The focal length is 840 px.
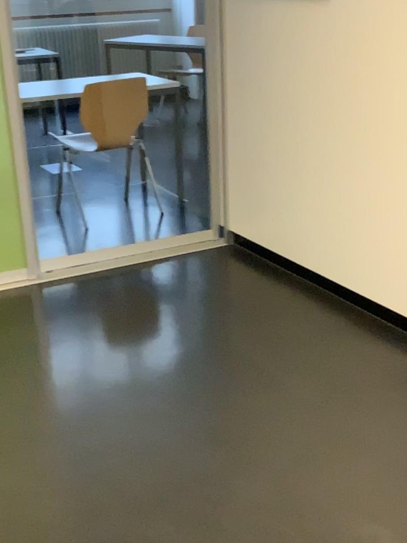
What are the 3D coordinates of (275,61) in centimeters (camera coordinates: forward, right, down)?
(386, 33, -96)

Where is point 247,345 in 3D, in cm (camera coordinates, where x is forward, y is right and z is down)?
(333, 18, 29)

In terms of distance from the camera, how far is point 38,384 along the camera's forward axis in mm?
3065

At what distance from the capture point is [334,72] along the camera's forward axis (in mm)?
3476

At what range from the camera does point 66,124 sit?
16.5ft

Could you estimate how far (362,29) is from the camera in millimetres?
3286

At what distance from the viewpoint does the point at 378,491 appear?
7.80 feet

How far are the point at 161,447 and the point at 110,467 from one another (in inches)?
7.2

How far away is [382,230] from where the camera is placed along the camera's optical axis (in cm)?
339

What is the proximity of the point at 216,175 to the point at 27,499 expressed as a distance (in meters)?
2.40

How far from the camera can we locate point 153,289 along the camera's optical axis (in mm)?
3925

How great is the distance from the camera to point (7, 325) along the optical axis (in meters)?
3.56

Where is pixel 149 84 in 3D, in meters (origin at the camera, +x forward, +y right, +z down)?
(4.93, -0.31, -1.08)

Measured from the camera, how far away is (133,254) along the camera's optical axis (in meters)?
4.31

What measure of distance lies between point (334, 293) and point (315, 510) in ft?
5.28
